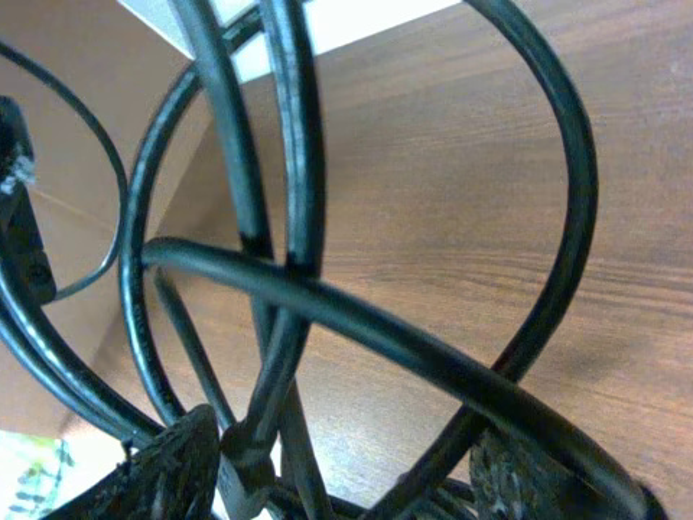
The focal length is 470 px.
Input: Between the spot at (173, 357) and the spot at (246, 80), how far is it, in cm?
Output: 63.2 cm.
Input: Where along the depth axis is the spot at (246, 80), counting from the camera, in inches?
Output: 40.9 in.
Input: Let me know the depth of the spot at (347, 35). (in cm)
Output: 80.0 cm.
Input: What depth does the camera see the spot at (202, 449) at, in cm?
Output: 8.4 cm.
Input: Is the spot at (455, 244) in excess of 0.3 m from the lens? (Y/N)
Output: Y.
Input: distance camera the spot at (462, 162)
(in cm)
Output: 51.9 cm.
